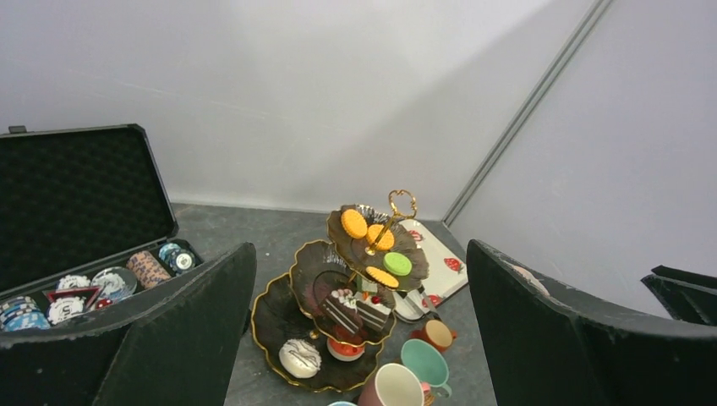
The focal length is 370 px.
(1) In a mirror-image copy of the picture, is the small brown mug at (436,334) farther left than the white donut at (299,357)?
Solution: yes
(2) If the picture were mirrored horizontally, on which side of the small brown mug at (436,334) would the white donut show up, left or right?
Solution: right
